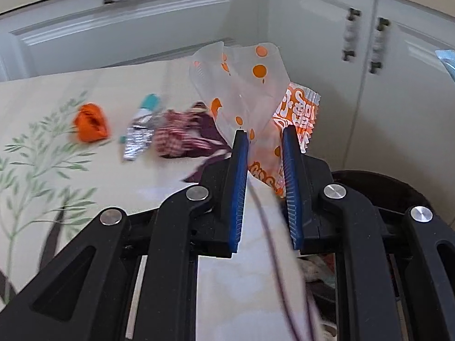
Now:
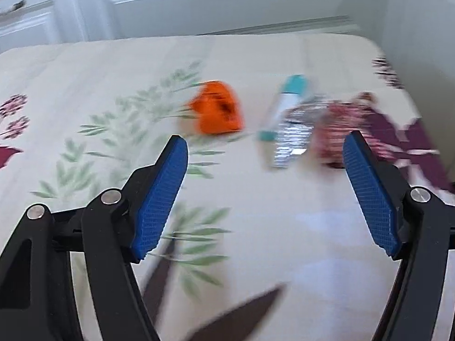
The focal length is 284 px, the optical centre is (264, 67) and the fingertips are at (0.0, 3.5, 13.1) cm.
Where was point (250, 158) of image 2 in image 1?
[113, 155]
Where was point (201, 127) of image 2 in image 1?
[80, 137]
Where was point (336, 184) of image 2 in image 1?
[167, 168]
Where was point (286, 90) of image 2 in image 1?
[142, 106]
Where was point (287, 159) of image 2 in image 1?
[133, 153]
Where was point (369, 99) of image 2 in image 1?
[203, 107]
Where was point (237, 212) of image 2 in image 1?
[101, 190]
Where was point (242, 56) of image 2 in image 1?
[118, 83]
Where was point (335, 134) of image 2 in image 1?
[163, 134]
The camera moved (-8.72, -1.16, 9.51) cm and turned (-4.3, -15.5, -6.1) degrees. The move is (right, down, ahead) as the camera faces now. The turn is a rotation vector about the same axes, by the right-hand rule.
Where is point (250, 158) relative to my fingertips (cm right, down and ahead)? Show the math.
Match in image 1: (113, 155)
Lens distortion: too large to triangulate
Depth ≈ 22.1 cm
Right of the camera ≈ -1.2 cm
Down from the camera ≈ 7.3 cm
Offset = (right, down, depth) - fingertips = (-1.2, 7.3, 22.1) - (0.0, 3.5, 13.1) = (-1.2, 3.8, 9.0) cm
Is that point where the fingertips would close? no
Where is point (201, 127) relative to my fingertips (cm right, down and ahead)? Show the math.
Match in image 1: (80, 137)
Lens distortion: too large to triangulate
Depth ≈ 23.3 cm
Right of the camera ≈ -5.4 cm
Down from the camera ≈ 5.1 cm
Offset = (right, down, depth) - fingertips = (-5.4, 5.1, 23.3) - (0.0, 3.5, 13.1) = (-5.4, 1.6, 10.2) cm
Is that point where the fingertips would close? no
